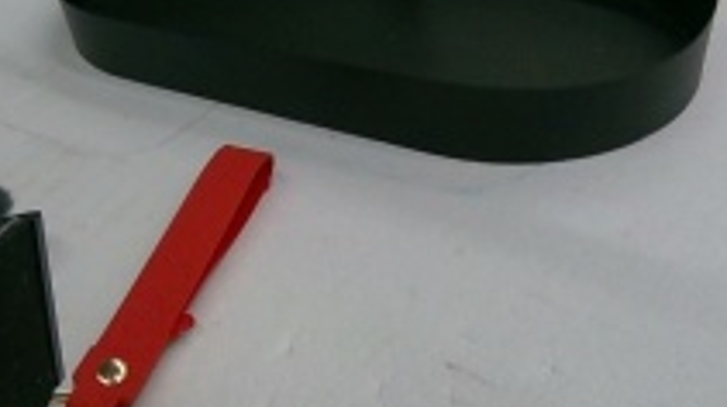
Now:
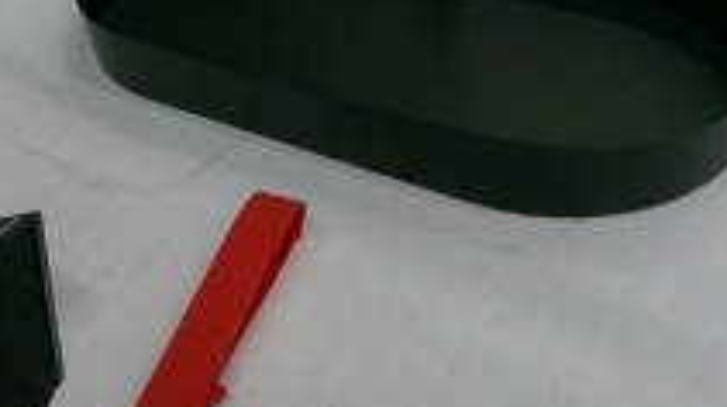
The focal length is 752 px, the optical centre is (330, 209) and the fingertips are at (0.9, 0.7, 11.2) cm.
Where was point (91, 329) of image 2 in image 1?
[63, 274]
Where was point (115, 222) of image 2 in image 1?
[89, 183]
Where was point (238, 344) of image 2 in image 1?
[206, 280]
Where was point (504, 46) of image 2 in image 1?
[467, 23]
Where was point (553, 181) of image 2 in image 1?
[512, 128]
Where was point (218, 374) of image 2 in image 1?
[186, 305]
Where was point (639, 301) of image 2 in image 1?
[594, 232]
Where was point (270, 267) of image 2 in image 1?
[237, 211]
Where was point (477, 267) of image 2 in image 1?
[439, 208]
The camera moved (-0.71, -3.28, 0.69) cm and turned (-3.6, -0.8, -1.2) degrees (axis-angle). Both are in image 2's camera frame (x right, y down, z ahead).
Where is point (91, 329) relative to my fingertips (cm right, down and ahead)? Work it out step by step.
In image 1: (63, 274)
Lens distortion: small
Corrected for the turn = (63, 274) rotated by (3.6, 0.8, 1.2) degrees = (75, 221)
Shift in y = 221 - 329 = -108 px
Pixels from centre = 221 - 209 = 12 px
Depth = (focal length × move down - pixels from centre × move ahead) / shift = (752 × (-3.28) - 12 × 0.69) / (-108) = (-2466.56 - 8.28) / (-108) = -2474.84 / (-108) = 22.9 cm
Right of the camera = (x - centre x) × depth / focal length = (91 - 330) × 22.9 / 752 = -7.3 cm
Down from the camera = (y - centre y) × depth / focal length = (329 - 209) × 22.9 / 752 = 3.7 cm
Offset = (right, down, depth) - fingertips = (-7.3, 3.7, 22.9) - (0.9, 0.7, 11.2) = (-8.2, 3.0, 11.7) cm
Is that point where the fingertips would close? no
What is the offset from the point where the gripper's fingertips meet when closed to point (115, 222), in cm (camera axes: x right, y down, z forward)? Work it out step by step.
In image 1: (89, 183)
Lens distortion: small
Corrected for the turn = (89, 183) rotated by (3.6, 0.8, 1.2) degrees = (101, 131)
Shift in y = 131 - 222 = -91 px
Pixels from centre = 131 - 209 = -78 px
Depth = (focal length × move down - pixels from centre × move ahead) / shift = (752 × (-3.28) - (-78) × 0.69) / (-91) = (-2466.56 - (-53.82)) / (-91) = -2412.74 / (-91) = 26.5 cm
Right of the camera = (x - centre x) × depth / focal length = (115 - 330) × 26.5 / 752 = -7.6 cm
Down from the camera = (y - centre y) × depth / focal length = (222 - 209) × 26.5 / 752 = 0.5 cm
Offset = (right, down, depth) - fingertips = (-7.6, 0.5, 26.5) - (0.9, 0.7, 11.2) = (-8.5, -0.2, 15.3) cm
Is that point where the fingertips would close? no
